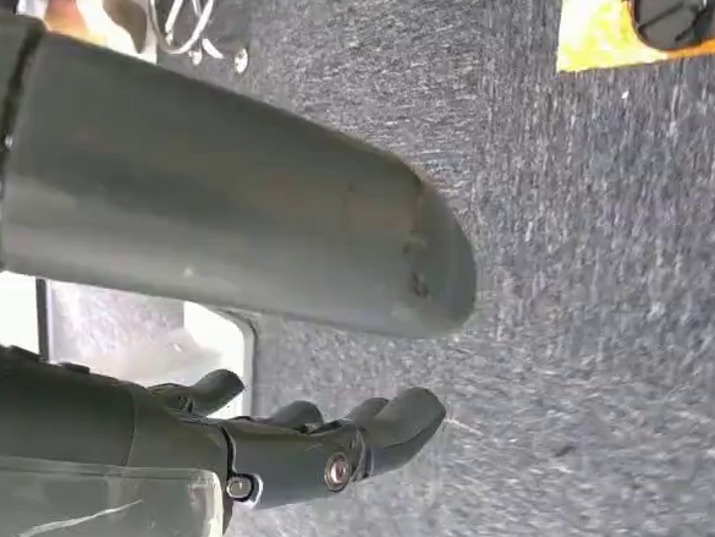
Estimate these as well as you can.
Work out how far the spot at pixel x=482, y=428 is from the camera's viewpoint. -> 60.5 cm.
Which of these is closer to the viewer: the spot at pixel x=633, y=349 or the spot at pixel x=363, y=498? -> The spot at pixel x=633, y=349.
How far would I have to move to get from the spot at pixel x=302, y=525 to the spot at pixel x=633, y=349 in a straight line? -> 61.6 cm.
How much is the distance from the spot at pixel x=561, y=459 to the spot at pixel x=143, y=39? -> 104.3 cm.
Is the spot at pixel x=143, y=39 or is the spot at pixel x=345, y=64 the farther one from the camera? -> The spot at pixel x=143, y=39.
Can you measure the spot at pixel x=482, y=428 to the spot at pixel x=363, y=498? -> 24.9 cm.
Guess how far the spot at pixel x=561, y=459 is from the lens. -> 54.0 cm.
I'm checking: the spot at pixel x=302, y=525 further than 45 cm from the camera? -> Yes.
